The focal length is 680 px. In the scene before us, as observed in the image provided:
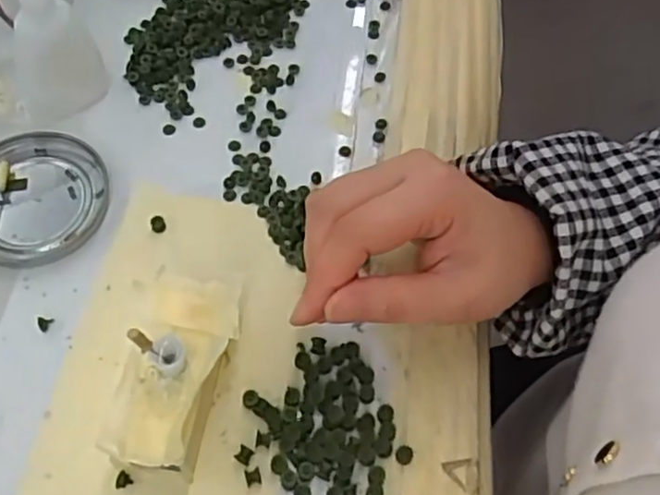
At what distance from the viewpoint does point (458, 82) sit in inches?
16.10

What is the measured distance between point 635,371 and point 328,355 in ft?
0.43

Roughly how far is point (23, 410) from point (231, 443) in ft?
0.32

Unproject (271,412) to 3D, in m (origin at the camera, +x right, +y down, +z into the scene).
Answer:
(-0.027, 0.073, 0.312)

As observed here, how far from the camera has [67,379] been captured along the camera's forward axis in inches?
12.52

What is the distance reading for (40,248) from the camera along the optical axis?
0.34 m

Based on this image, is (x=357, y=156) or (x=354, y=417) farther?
(x=357, y=156)

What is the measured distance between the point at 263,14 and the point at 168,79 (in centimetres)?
7.9

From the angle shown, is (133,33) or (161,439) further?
(133,33)

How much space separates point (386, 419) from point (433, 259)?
0.08m

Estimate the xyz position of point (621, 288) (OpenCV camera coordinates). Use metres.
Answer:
(0.128, 0.017, 0.308)

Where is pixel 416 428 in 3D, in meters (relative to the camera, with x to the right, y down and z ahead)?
(0.039, 0.081, 0.319)

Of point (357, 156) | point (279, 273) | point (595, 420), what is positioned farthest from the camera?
point (357, 156)

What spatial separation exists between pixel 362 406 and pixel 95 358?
12.7 cm

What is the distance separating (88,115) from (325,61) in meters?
0.15

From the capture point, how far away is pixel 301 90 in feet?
1.33

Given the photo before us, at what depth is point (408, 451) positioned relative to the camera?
31.3 cm

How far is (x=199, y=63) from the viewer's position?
40.9cm

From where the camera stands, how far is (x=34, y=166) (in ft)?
1.21

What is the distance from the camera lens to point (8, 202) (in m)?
0.36

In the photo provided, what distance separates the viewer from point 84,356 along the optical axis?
323 mm

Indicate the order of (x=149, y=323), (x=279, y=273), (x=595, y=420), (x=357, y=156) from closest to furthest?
(x=595, y=420)
(x=149, y=323)
(x=279, y=273)
(x=357, y=156)

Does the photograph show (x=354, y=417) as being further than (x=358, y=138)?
No
